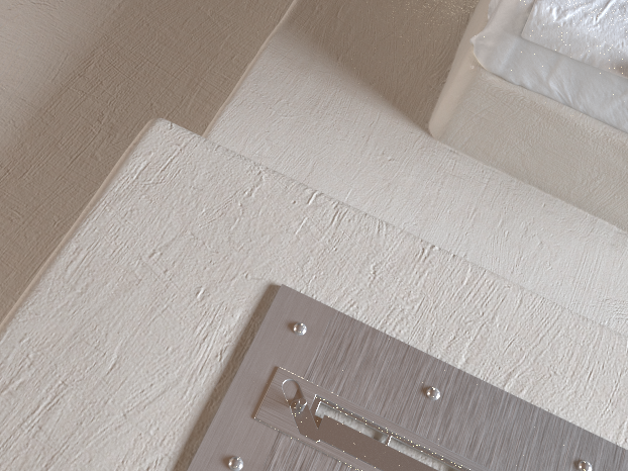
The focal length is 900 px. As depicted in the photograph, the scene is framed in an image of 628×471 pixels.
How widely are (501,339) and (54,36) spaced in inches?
53.1

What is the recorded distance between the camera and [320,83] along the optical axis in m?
1.89

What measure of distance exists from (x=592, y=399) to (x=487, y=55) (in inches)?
28.1

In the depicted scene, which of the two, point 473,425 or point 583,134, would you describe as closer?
point 473,425

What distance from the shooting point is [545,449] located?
3.76 ft

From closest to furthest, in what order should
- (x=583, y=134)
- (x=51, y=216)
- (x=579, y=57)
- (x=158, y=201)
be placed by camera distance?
(x=158, y=201) < (x=579, y=57) < (x=583, y=134) < (x=51, y=216)

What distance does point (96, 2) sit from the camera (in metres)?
2.15

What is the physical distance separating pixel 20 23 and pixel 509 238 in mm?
1219

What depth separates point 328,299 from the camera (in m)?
1.20

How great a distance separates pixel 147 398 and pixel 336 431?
9.1 inches

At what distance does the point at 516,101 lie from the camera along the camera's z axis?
1704 mm

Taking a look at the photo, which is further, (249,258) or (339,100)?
(339,100)

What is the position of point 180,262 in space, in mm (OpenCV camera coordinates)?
(-177, 35, 1179)

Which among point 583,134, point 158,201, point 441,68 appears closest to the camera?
point 158,201

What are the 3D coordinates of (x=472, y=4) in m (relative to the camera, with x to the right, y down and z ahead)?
(0.37, -0.55, 2.11)

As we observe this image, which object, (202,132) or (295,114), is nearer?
(295,114)

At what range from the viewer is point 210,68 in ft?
6.95

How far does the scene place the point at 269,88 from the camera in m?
1.85

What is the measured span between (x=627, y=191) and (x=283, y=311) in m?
0.90

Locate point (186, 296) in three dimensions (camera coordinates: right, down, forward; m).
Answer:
(-0.16, 0.08, 1.15)

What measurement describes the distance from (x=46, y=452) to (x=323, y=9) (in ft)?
4.23

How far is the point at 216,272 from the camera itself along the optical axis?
46.6 inches

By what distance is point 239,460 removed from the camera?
1.05 meters
